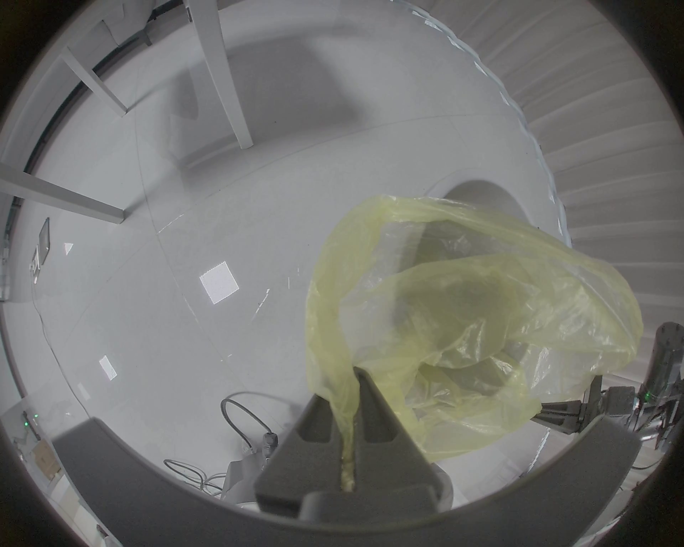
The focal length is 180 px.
### is the camera less than 0.57 m away from the point at (x=288, y=303)
(yes/no)
yes

### Estimate how far from the lens the point at (x=209, y=193) is.
Roughly 0.286 m from the viewpoint.

### Depth reading at the point at (x=355, y=163)?
I'd say 0.345 m.

### Farther one, the point at (x=276, y=431) or the point at (x=173, y=260)?
The point at (x=276, y=431), it's more distant.

### How far off is the point at (x=355, y=163) from the point at (x=209, y=193)?
They're about 0.294 m apart.

### Work out how far the point at (x=273, y=170) is from the camera's viewpoint.
Roughly 0.311 m from the viewpoint.

### Measure the point at (x=288, y=303) to the point at (x=273, y=170), straight line.
That's roughly 0.252 m.

### Please tell me the depth of the point at (x=183, y=188) as seen from the camera.
It's about 0.272 m away.

